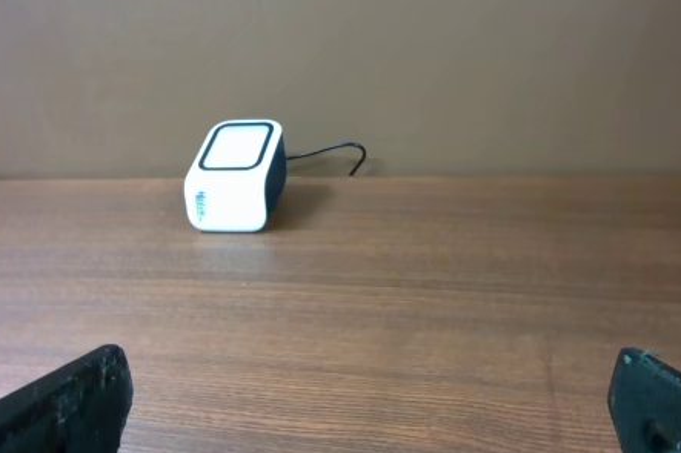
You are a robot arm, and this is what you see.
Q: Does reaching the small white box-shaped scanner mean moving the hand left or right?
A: Left.
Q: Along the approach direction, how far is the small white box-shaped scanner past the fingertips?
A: 40.0 cm.
